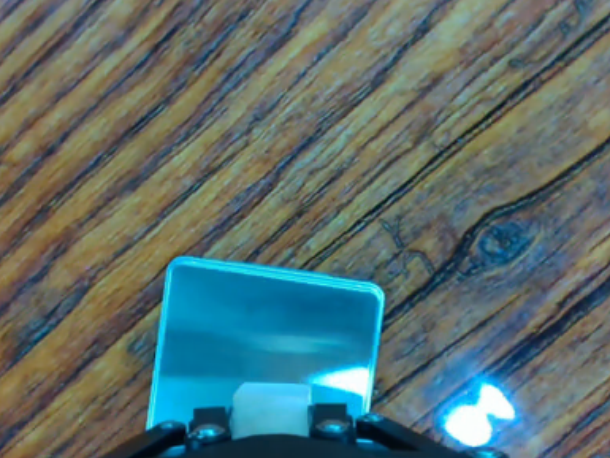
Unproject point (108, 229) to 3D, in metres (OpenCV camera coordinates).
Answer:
(-0.098, 0.000, 0.353)

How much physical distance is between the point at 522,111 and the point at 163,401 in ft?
0.717

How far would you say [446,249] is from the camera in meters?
0.345

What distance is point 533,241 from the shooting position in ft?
1.124

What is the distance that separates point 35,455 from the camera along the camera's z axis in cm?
35.9

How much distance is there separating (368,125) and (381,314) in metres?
0.090

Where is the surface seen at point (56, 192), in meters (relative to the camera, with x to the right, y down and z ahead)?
(-0.124, -0.018, 0.353)

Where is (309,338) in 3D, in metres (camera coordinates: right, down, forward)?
(0.002, 0.052, 0.338)

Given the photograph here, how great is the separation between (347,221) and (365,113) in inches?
2.06

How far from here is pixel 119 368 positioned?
0.355 m

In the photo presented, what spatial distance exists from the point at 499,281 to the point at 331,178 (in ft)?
0.307

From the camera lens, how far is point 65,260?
0.355 meters

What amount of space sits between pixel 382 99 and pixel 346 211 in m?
0.056

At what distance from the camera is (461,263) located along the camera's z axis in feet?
1.131

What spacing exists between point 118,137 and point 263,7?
95mm

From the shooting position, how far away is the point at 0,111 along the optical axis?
353 mm

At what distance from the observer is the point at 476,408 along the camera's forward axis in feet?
1.135

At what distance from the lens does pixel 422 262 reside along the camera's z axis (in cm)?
34.6
